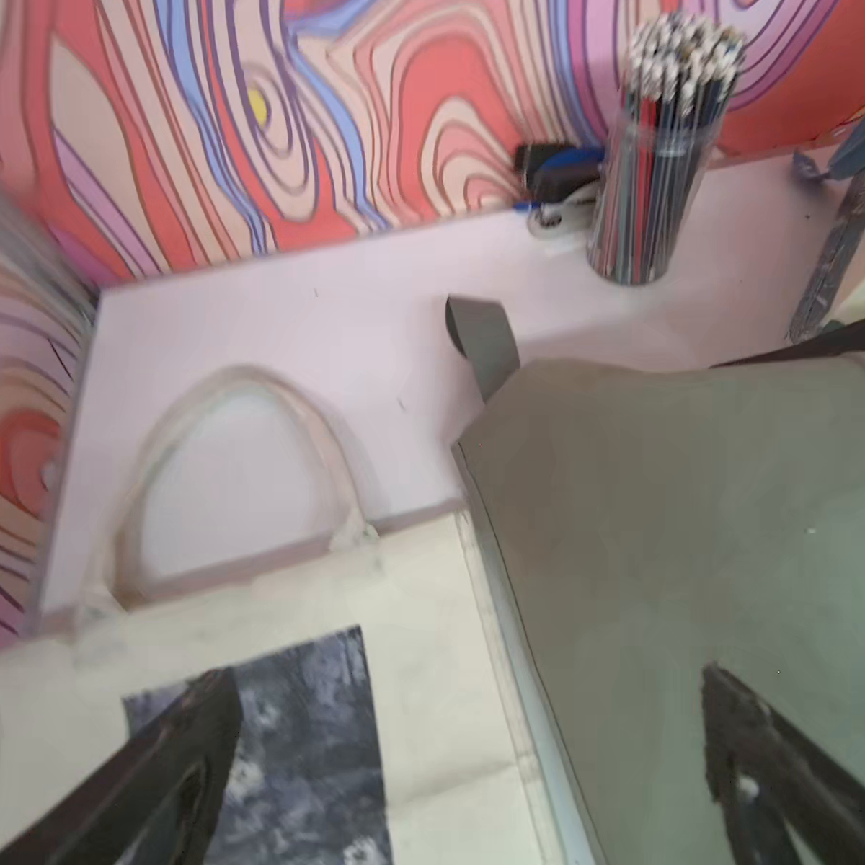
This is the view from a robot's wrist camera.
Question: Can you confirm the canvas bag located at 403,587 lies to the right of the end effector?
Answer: no

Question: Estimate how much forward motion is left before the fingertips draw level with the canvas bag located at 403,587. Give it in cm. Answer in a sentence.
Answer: The approach-axis offset between the TCP and the canvas bag located at 403,587 is 20.7 centimeters.

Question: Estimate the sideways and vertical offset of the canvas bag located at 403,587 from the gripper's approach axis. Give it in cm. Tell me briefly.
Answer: It's 4.3 centimeters left and 17.3 centimeters down.

